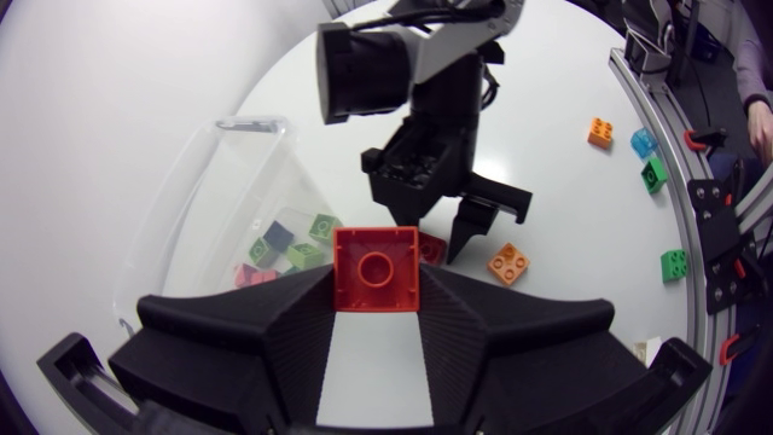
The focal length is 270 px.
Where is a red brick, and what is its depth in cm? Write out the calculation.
Location: (376, 268)
Edge pixels: (376, 227), (376, 312)
Size in pixels = 312 − 227 = 85 px
Real size ≈ 3.2 cm
Depth = focal length × real size ÷ size in pixels = 270 × 3.2 ÷ 85 = 10.2 cm
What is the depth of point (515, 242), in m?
0.26
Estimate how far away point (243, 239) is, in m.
0.18
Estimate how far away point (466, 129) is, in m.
0.19
